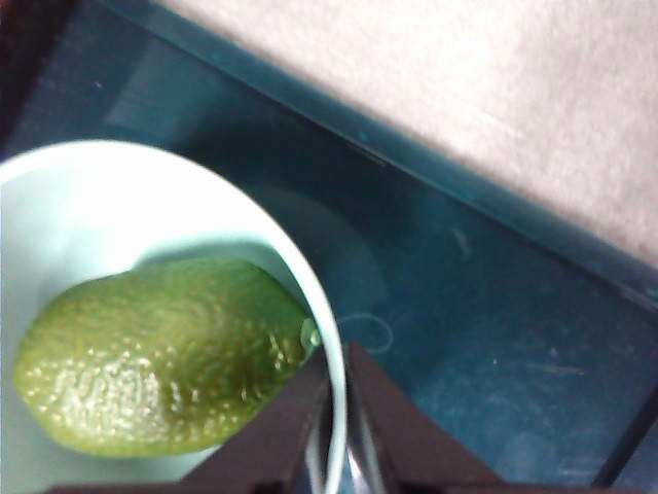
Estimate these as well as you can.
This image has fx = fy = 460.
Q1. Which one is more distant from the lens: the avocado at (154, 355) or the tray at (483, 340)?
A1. The tray.

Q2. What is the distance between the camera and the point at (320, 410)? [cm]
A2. 9.0 cm.

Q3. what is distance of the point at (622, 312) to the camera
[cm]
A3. 14.1 cm.

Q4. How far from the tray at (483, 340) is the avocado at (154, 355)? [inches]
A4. 3.8 in.

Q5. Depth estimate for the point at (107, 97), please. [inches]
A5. 6.6 in.

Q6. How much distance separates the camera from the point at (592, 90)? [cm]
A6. 14.3 cm.

